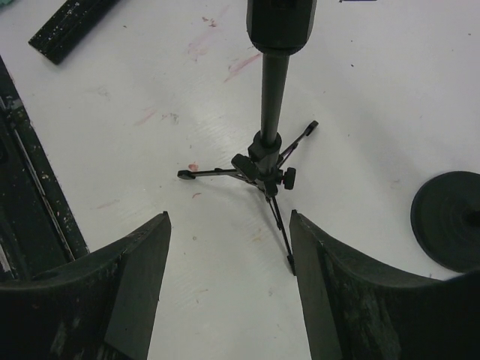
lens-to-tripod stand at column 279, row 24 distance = 9.1cm
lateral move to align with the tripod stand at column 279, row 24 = Right by 1.8cm
